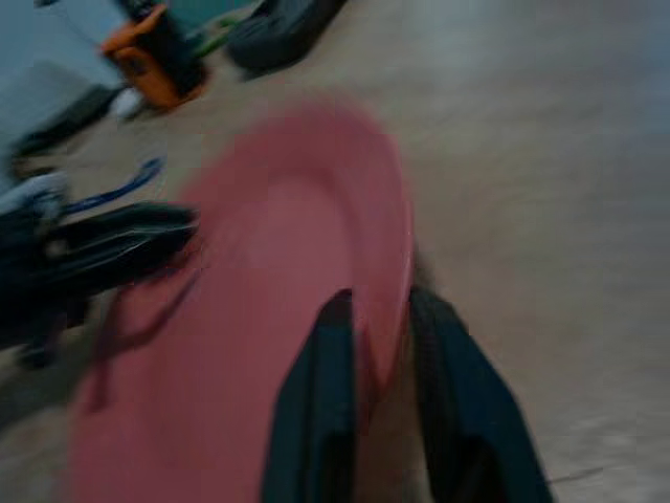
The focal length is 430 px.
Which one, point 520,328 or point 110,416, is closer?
point 520,328

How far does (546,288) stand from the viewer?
0.130 meters

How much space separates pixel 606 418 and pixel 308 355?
0.078m

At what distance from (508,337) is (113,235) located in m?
0.183

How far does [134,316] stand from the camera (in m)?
0.206

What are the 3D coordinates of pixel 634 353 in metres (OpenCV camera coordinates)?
(0.077, 0.028, 0.108)

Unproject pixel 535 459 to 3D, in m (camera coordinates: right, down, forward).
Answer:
(0.030, 0.032, 0.064)

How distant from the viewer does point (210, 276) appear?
0.200 m

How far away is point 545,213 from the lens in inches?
5.84

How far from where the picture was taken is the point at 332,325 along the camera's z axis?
85 mm

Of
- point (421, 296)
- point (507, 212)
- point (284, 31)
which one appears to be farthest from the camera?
point (284, 31)

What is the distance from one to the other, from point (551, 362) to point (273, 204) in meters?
0.133

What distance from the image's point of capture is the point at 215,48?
546 millimetres

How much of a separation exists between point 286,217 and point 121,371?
4.07 inches

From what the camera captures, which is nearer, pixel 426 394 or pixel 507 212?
pixel 426 394

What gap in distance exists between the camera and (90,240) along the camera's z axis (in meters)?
0.204

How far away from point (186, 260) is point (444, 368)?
16.9 centimetres

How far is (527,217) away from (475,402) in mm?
99

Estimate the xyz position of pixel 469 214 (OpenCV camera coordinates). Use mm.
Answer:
(52, -12, 164)

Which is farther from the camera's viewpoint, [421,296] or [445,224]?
[445,224]

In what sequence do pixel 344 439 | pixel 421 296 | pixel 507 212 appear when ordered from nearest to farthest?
pixel 344 439, pixel 421 296, pixel 507 212

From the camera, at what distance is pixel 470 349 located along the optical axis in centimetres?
8.1

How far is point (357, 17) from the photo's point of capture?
38.9 centimetres
